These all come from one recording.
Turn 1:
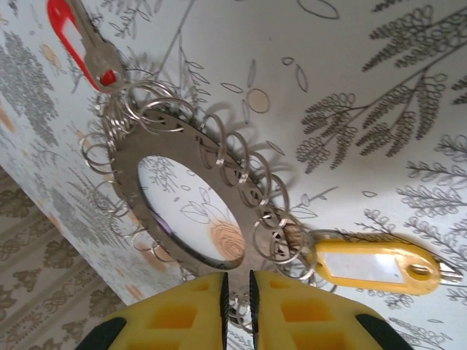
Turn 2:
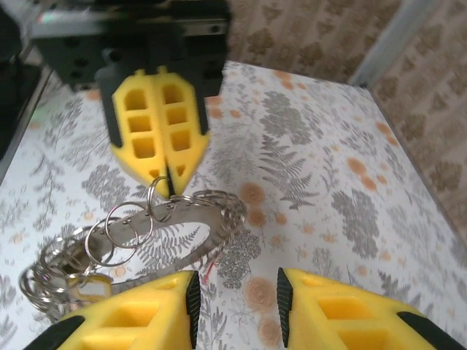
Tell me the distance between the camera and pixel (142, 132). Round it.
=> 14 cm.
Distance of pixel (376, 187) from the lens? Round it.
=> 53 cm.
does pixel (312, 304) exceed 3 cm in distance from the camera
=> Yes.
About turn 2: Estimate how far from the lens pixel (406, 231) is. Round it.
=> 48 cm.
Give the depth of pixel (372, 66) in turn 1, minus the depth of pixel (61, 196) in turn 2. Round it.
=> -27 cm.
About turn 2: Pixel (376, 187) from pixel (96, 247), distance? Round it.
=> 51 cm.
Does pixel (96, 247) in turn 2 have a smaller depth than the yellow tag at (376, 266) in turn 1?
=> No.
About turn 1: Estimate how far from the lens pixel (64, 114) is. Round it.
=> 21 cm.
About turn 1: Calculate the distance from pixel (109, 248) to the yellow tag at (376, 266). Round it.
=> 34 cm.
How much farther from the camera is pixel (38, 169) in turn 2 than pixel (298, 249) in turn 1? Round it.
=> 23 cm.
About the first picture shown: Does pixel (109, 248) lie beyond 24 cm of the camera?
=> Yes.
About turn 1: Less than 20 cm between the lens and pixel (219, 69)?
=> Yes.
